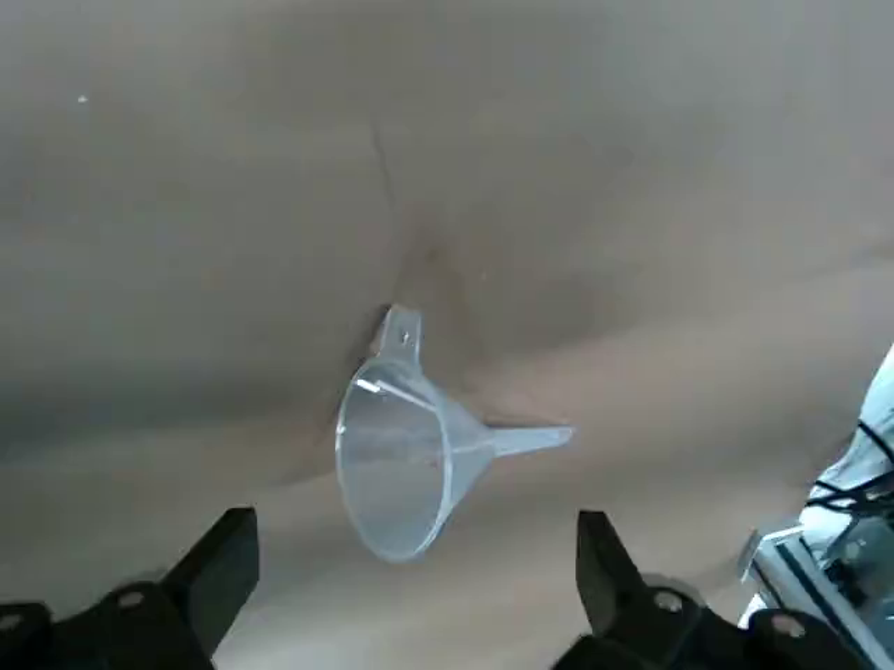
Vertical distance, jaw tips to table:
11 cm
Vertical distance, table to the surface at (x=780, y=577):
3 cm
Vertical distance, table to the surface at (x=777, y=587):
4 cm
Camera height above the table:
20 cm
